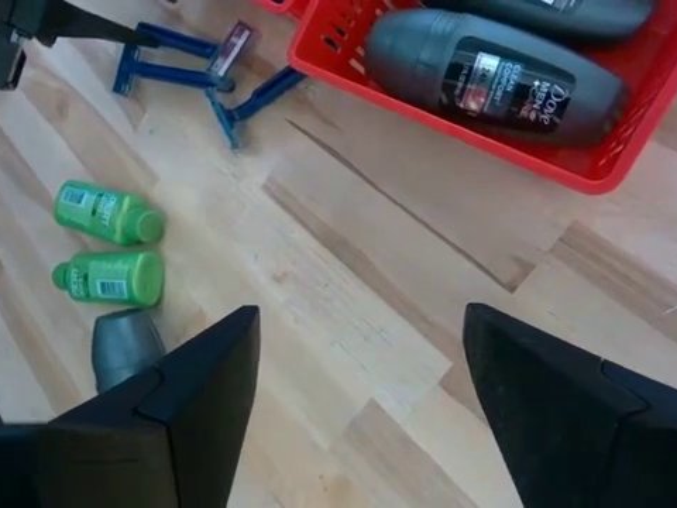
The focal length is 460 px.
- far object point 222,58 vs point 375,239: Point 222,58.
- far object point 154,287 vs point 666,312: Point 154,287.
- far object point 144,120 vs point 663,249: Point 144,120.
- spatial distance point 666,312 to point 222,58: 27.6cm.
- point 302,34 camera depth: 21.3cm.
